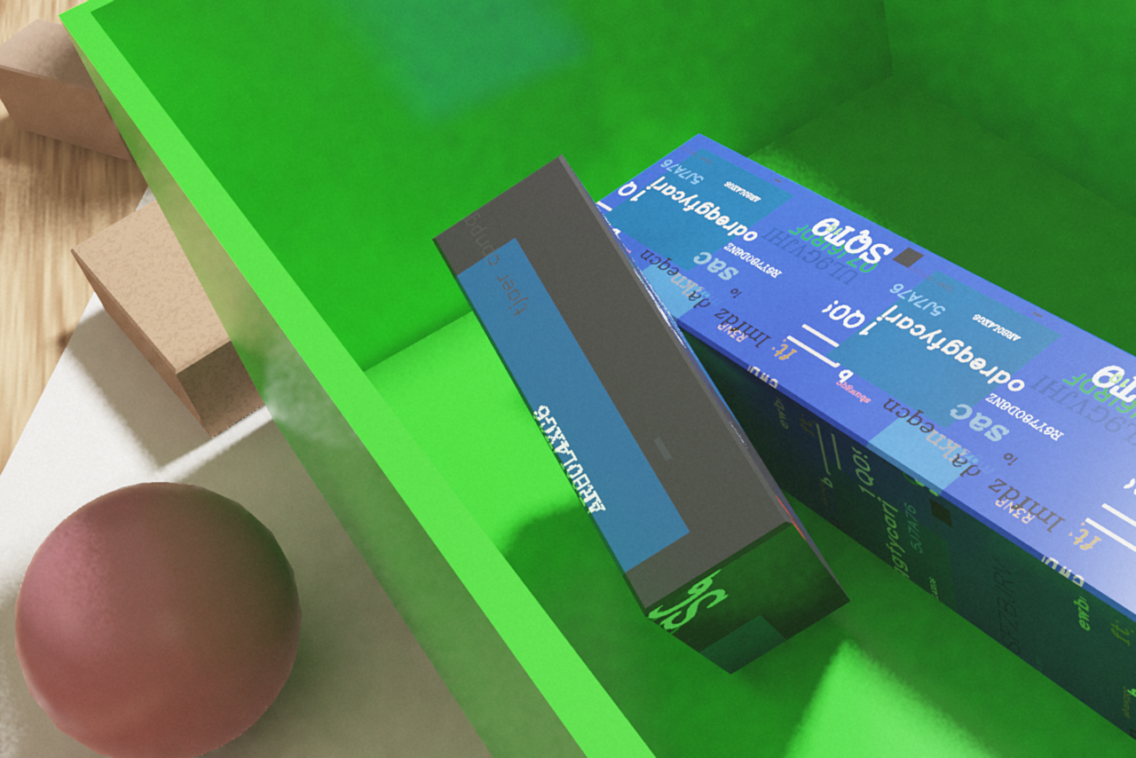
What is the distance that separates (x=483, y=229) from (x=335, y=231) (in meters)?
0.112

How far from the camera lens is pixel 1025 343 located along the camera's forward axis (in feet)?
1.013

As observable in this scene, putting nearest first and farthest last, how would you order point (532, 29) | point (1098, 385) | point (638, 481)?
point (638, 481)
point (1098, 385)
point (532, 29)

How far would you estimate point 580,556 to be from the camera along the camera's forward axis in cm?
34.7

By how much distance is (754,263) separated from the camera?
0.346m

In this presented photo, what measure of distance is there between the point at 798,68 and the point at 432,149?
10.7cm

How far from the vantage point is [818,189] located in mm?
418

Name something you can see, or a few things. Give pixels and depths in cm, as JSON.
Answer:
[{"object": "box", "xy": [637, 423], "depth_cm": 26.2}]

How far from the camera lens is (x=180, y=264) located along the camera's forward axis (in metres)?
0.429

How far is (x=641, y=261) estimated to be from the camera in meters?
0.357

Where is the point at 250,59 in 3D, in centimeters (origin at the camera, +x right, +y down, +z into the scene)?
(-7.0, -7.0, 35.2)

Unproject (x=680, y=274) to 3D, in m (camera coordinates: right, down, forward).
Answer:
(0.024, -0.023, 0.350)

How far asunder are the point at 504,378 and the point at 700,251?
67mm

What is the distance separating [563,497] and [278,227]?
0.093 meters

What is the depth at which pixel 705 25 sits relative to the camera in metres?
0.407

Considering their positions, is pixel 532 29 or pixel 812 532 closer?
pixel 812 532

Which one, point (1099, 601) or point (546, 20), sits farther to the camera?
point (546, 20)

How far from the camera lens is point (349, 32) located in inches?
14.19
